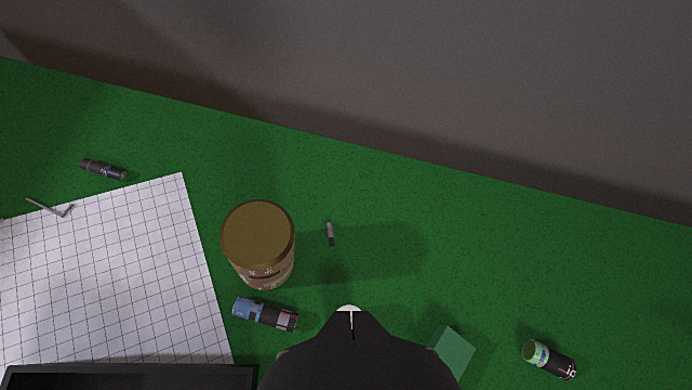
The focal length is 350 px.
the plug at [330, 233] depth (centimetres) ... 43
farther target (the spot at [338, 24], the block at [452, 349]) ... spot at [338, 24]
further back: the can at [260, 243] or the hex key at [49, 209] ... hex key
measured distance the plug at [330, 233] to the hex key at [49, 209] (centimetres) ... 33
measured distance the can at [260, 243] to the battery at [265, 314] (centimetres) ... 11
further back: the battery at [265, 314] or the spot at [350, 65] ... spot at [350, 65]
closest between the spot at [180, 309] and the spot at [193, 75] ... spot at [180, 309]
